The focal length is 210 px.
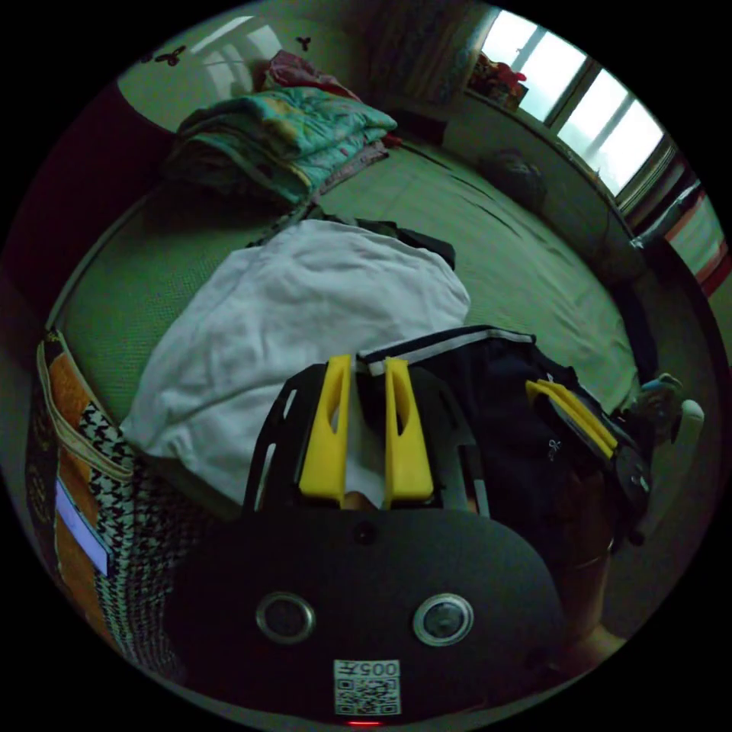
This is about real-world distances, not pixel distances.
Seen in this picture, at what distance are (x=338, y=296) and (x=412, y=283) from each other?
11.9cm

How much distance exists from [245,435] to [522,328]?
1.969 ft

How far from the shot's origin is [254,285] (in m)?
0.25

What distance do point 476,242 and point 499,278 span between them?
150 millimetres

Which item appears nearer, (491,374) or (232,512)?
(232,512)

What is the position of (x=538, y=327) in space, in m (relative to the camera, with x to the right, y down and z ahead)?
(0.463, -0.120, 0.469)

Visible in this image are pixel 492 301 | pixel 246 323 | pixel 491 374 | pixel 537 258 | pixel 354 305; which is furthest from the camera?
pixel 537 258

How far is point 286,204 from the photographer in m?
0.36

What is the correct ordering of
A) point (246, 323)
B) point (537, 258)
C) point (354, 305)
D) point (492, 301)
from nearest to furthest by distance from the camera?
point (246, 323), point (354, 305), point (492, 301), point (537, 258)

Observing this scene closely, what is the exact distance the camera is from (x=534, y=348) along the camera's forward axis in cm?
40.7

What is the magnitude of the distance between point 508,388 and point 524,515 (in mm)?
272

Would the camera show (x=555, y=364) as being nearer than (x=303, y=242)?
No

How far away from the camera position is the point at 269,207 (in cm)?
37.2

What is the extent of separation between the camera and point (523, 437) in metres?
0.35

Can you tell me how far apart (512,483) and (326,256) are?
51.1cm

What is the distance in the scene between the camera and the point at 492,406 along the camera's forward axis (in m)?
0.34

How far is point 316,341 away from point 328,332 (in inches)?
0.79

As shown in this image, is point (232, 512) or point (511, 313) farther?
point (511, 313)

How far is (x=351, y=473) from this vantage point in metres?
0.26

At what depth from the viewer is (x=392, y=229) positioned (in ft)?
1.13

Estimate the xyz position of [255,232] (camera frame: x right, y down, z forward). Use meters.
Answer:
(-0.234, -0.285, 0.347)

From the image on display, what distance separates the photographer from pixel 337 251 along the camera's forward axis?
0.30 meters

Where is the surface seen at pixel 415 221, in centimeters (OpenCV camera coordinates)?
(12.8, -41.4, 49.7)
